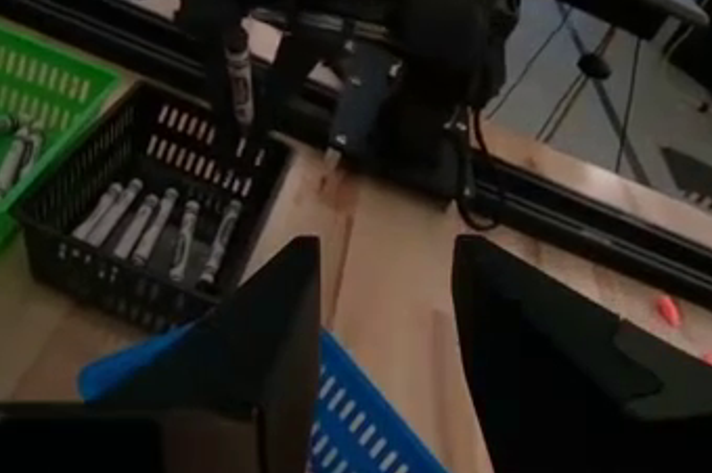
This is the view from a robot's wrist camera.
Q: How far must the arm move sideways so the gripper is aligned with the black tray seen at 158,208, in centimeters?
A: Left by 11.5 cm.
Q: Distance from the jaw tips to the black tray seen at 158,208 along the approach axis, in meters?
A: Around 0.285 m.
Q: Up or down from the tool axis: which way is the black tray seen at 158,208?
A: Down.
